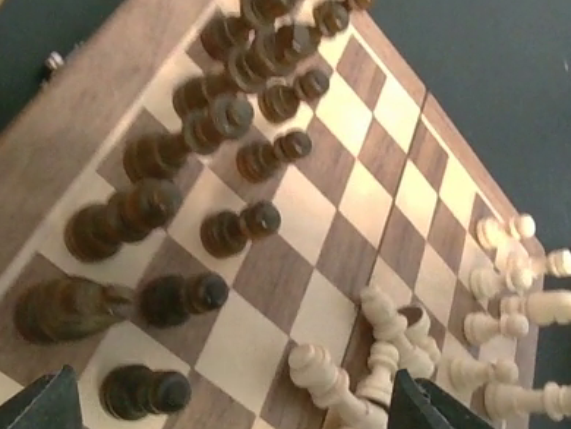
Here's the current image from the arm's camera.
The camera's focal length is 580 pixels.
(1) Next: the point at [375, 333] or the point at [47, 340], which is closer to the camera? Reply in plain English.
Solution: It looks like the point at [47, 340] is nearer.
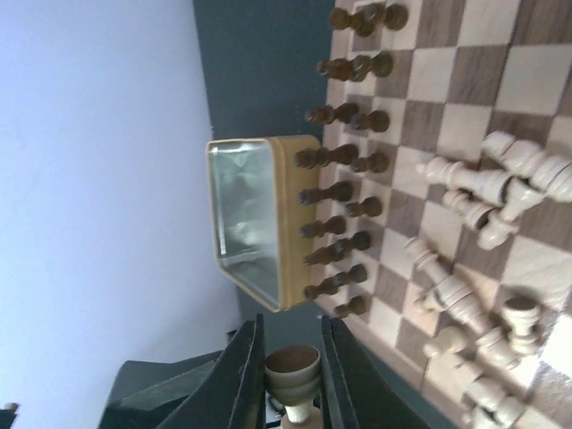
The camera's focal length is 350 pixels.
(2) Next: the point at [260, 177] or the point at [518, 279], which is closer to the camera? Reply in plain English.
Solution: It looks like the point at [518, 279] is nearer.
